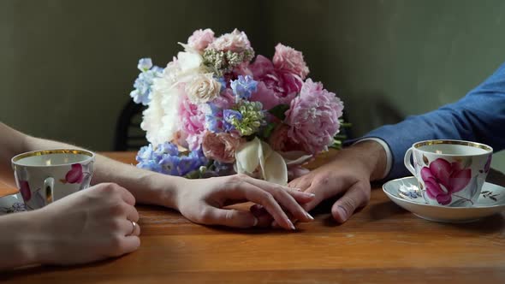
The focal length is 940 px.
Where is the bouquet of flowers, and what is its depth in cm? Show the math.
Position in the image: (233, 111)
Endpoints: (133, 99), (339, 116)
Span in pixels = √((339 - 133)² + (116 - 99)²) = 207 px
Real span ≈ 27.3 cm
Distance from the camera = focal length × real span / span in pixels = 940 × 27.3 / 207 = 124.0 cm
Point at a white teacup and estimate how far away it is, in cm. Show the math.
Position in the image: (449, 170)
Endpoints: (405, 164), (486, 175)
Span in pixels = √((486 - 405)² + (175 - 164)²) = 82 px
Real span ≈ 9.6 cm
Distance from the camera = focal length × real span / span in pixels = 940 × 9.6 / 82 = 110.0 cm
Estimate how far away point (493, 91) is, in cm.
139.9
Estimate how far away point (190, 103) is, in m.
1.240
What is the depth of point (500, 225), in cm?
109.1
